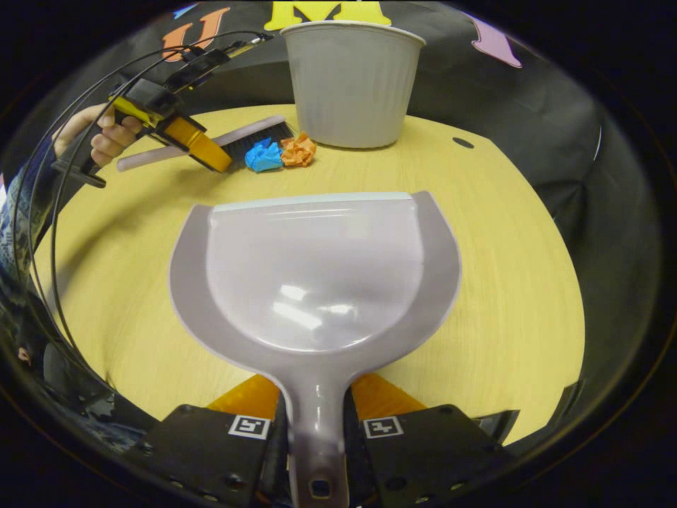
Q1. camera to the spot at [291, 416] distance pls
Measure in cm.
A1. Roughly 7.9 cm.

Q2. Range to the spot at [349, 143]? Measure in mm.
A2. It's 329 mm away.

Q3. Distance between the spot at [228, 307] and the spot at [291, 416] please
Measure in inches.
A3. They're about 4.1 in apart.

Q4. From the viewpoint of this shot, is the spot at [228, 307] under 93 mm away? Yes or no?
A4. No

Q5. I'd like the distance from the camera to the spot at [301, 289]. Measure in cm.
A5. Estimated at 16.7 cm.

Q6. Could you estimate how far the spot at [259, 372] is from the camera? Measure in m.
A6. It's about 0.105 m away.

